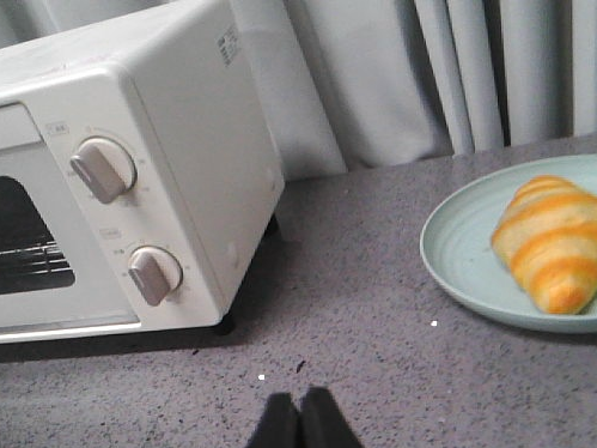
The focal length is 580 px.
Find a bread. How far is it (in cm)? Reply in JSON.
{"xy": [559, 243], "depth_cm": 36.1}
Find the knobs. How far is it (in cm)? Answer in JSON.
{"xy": [103, 168], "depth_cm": 34.4}
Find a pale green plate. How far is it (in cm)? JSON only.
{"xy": [462, 258], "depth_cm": 44.1}
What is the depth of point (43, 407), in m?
0.430
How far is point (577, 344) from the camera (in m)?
0.346
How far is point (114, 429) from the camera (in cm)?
39.0
